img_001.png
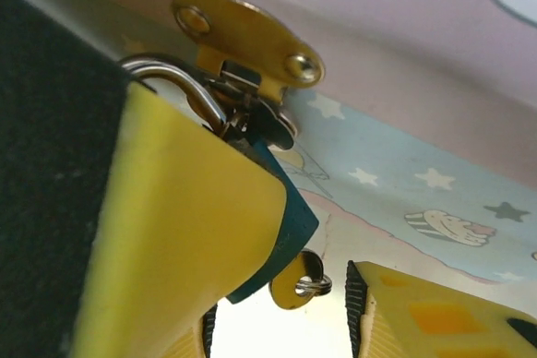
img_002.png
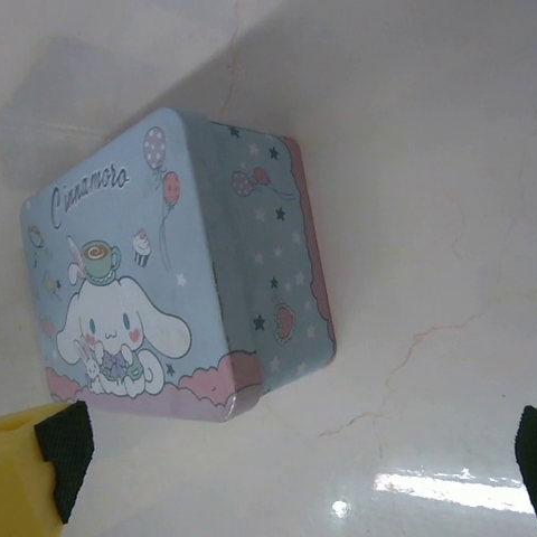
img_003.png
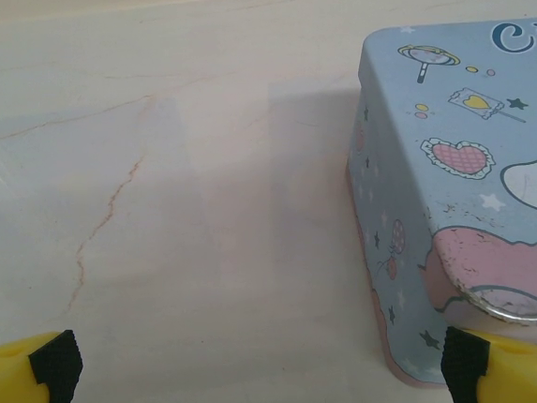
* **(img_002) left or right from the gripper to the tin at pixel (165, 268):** left
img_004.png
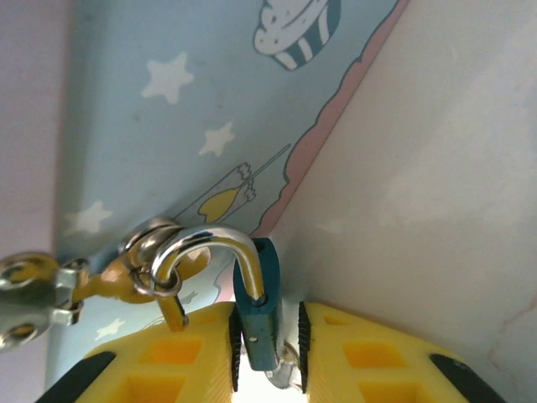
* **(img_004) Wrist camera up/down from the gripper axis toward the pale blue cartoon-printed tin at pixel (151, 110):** up
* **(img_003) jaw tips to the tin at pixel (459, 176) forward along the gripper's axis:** 28 millimetres
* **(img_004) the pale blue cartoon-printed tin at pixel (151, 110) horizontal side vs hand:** left
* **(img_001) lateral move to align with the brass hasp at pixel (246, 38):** left: 6 millimetres
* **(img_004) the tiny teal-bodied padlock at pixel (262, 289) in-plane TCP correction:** left: 2 millimetres; up: 20 millimetres
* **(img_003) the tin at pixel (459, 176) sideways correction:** right: 56 millimetres
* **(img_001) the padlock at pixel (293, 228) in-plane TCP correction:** right: 2 millimetres; up: 26 millimetres
